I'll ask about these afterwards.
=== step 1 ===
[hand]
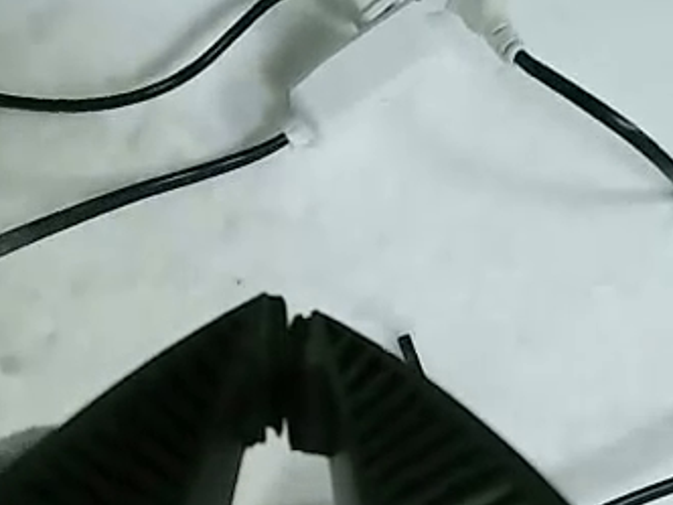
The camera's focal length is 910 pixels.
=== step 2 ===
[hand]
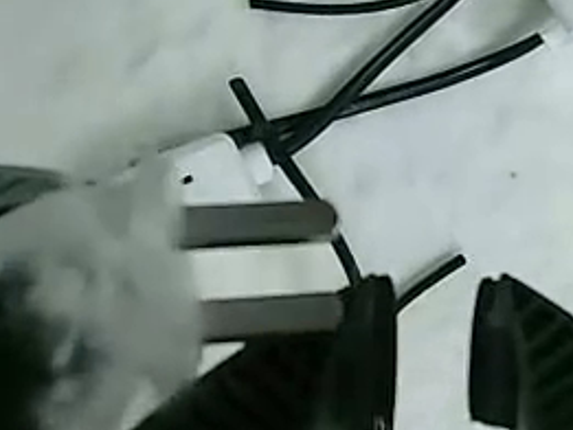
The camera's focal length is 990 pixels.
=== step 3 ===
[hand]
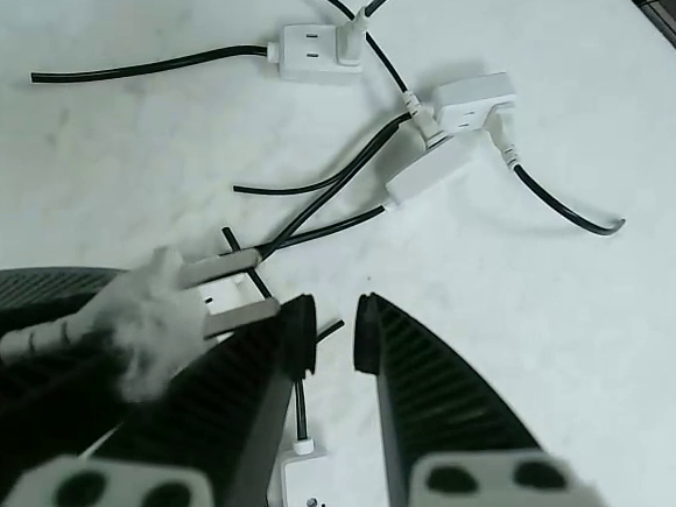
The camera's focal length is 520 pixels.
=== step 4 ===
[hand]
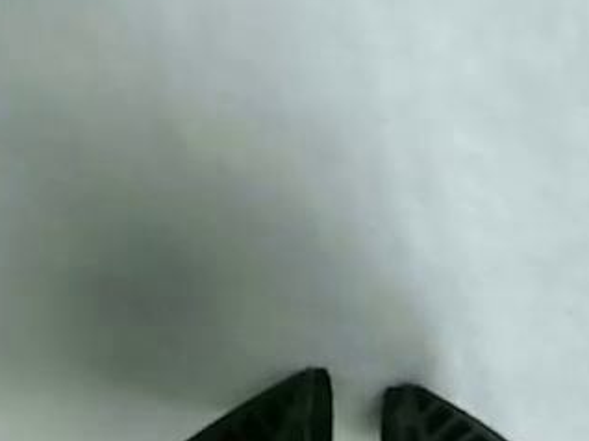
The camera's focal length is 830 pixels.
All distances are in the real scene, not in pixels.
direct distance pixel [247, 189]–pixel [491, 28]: 0.04 meters.
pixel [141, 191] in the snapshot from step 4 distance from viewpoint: 0.11 meters.
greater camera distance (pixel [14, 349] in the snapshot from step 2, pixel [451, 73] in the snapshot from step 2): Pixel [451, 73] in the snapshot from step 2.
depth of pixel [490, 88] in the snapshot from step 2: 0.31 meters.
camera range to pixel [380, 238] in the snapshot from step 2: 0.31 meters.
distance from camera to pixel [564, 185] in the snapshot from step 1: 0.31 meters.
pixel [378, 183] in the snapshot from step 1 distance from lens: 0.28 meters.
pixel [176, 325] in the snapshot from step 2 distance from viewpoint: 0.12 meters.
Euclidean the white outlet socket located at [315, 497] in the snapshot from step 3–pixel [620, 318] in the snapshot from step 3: 0.23 meters.
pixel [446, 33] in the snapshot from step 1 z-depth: 0.30 meters.
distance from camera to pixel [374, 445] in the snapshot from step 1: 0.10 meters.
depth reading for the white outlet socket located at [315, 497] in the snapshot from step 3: 0.30 meters.
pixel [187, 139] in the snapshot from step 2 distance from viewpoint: 0.31 meters.
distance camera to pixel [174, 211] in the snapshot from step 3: 0.31 meters.
